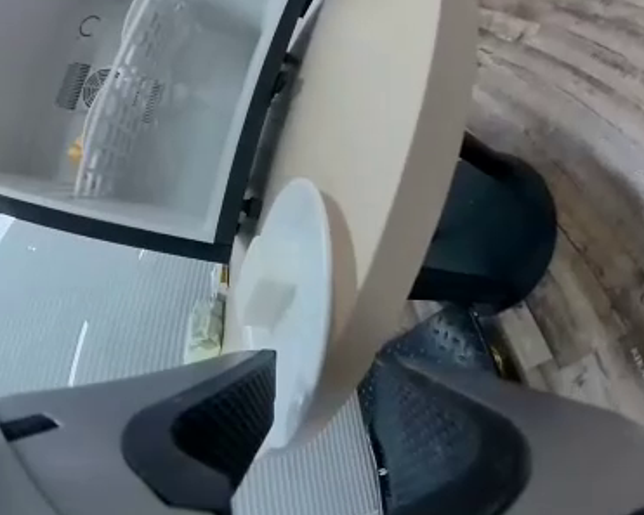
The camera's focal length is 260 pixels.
Q1. What's the z-distance of pixel <264, 71> from the camera? Reply in plain English.
A1. Pixel <264, 71> sits about 253 millimeters away.

Q2. Is pixel <455, 179> nearer to the point the photo was taken from than pixel <479, 267>? (Y/N)
A2. N

Q3. What's the depth of pixel <172, 51> in this frame? Reply in plain English.
A3. I'd say 353 millimeters.

Q4. Looking at this photo, what's the depth of pixel <507, 91>? Reply in plain English.
A4. 688 millimeters or so.

Q5. What is the depth value of pixel <117, 319>? Reply in plain English.
A5. About 763 millimeters from the camera.

